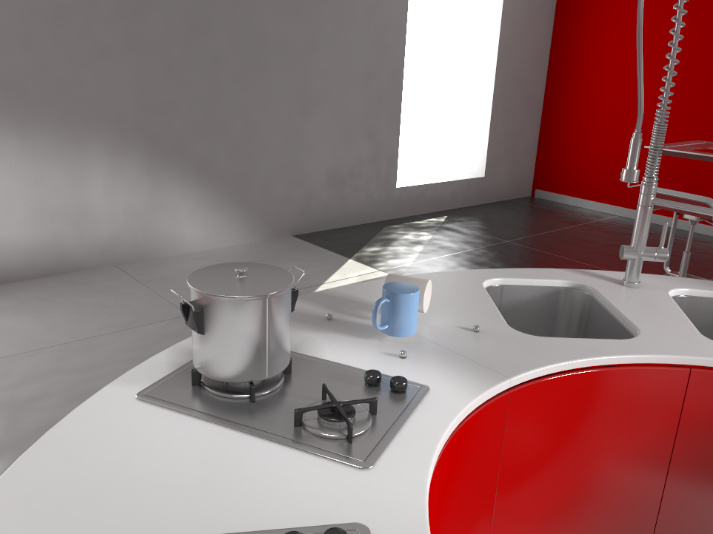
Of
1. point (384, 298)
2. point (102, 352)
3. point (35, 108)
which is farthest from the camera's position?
point (35, 108)

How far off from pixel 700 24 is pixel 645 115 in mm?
915

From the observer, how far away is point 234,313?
1.10 metres

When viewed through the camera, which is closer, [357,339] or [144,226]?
[357,339]

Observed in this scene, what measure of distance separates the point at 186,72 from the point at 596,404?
3.91 metres

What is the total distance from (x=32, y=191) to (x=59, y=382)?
165 cm

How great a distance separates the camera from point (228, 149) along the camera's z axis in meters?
4.92

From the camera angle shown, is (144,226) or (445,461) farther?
(144,226)

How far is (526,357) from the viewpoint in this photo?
139cm

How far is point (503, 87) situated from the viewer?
6.82 m

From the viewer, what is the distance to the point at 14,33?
3808 mm

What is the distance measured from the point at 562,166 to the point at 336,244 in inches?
128

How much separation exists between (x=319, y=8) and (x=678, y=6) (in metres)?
3.88

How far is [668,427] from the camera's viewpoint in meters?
1.48

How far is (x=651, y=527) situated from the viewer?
1.57 metres

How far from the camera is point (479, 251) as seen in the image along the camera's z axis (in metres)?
5.34

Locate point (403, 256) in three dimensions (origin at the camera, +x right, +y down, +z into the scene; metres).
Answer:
(0.37, -0.08, 5.10)

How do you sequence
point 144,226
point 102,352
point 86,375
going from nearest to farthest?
1. point 86,375
2. point 102,352
3. point 144,226

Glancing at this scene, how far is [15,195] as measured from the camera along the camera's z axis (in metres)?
4.04

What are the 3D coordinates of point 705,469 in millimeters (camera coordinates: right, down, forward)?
(798, 463, 1504)

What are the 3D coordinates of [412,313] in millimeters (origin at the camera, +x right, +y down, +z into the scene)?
(120, 100, 1400)

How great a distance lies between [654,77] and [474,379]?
20.0 ft

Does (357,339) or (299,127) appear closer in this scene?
(357,339)
